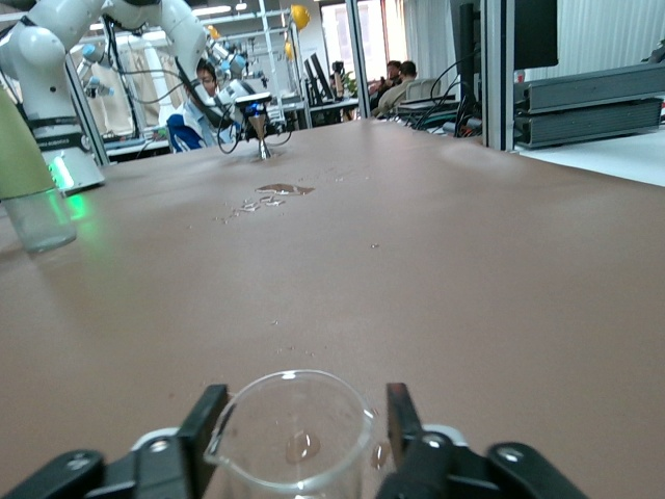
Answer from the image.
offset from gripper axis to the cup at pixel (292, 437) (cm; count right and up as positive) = [-1.0, -3.8]
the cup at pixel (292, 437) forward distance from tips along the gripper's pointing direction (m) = 0.033
